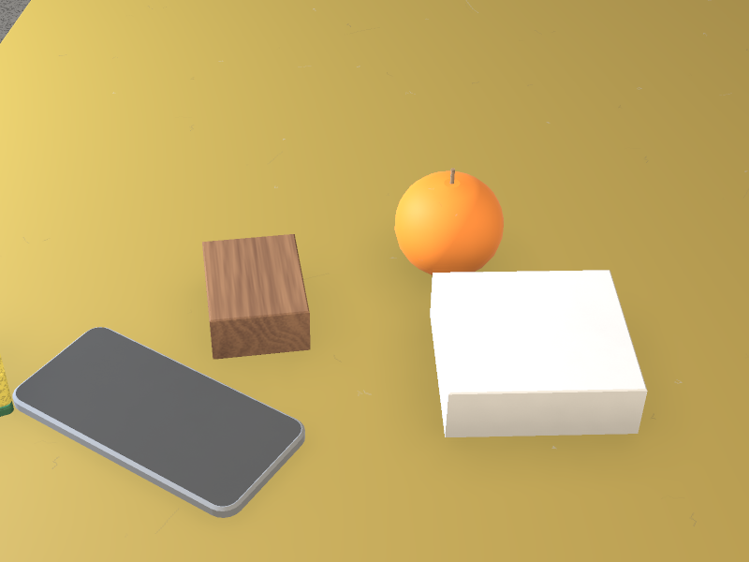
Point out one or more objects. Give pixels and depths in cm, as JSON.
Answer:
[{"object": "phone", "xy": [161, 420], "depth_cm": 65.3}, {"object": "box", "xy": [534, 354], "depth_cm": 66.0}]

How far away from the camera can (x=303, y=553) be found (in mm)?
596

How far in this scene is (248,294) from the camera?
0.701 meters

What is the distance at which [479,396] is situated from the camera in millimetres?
638

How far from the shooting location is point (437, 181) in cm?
73.9

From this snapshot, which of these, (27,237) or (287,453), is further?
(27,237)

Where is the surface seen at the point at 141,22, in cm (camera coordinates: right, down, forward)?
(-19.6, -21.8, 102.1)

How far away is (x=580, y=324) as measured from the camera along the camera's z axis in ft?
2.231

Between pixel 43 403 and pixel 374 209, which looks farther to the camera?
pixel 374 209

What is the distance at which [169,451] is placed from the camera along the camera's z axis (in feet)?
2.086

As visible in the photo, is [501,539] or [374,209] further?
[374,209]

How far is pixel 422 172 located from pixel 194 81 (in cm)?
21.2

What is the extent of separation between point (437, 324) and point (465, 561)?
0.147 m

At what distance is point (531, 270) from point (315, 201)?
15.7 cm

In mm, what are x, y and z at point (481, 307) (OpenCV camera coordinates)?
(61, 15, 690)

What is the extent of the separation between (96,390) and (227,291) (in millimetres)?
93

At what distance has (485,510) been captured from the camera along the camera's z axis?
0.619m

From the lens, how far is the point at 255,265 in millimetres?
722
